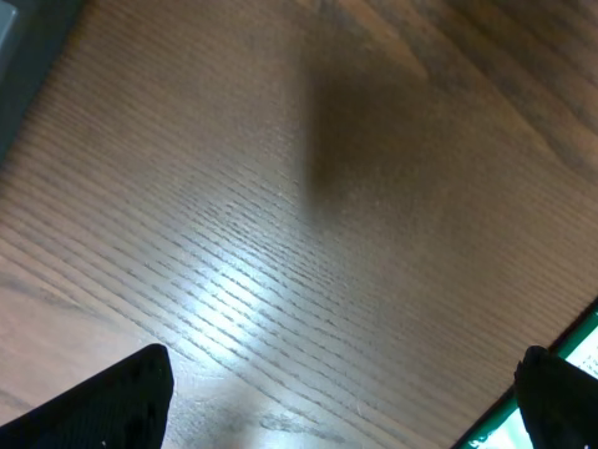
How far is the spot at (490, 177) from me, looking through this camera?
Answer: roughly 7.2 in
Camera distance of the spot at (409, 228)?
Answer: roughly 7.5 in
If I'm looking through this camera, how far away is the spot at (471, 351)?
Answer: roughly 7.8 in
How far does the spot at (51, 136) lie from the point of view of this shot?
Answer: roughly 7.8 in
